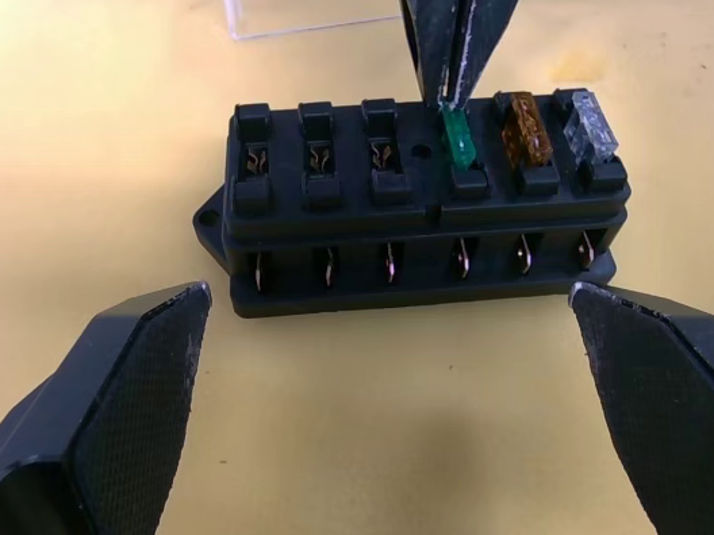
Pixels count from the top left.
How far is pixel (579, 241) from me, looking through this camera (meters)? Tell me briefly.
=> The distance between the lens and pixel (579, 241) is 0.142 m.
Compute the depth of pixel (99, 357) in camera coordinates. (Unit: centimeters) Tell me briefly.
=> From the viewpoint of this photo, pixel (99, 357) is 6.6 cm away.
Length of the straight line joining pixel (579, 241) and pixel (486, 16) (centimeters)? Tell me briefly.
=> The distance separating pixel (579, 241) and pixel (486, 16) is roughly 6.3 cm.
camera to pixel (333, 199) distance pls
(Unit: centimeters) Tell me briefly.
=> The distance from the camera to pixel (333, 199) is 12.4 cm.
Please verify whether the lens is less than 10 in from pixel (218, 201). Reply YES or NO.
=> YES
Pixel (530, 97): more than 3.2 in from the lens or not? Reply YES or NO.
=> YES
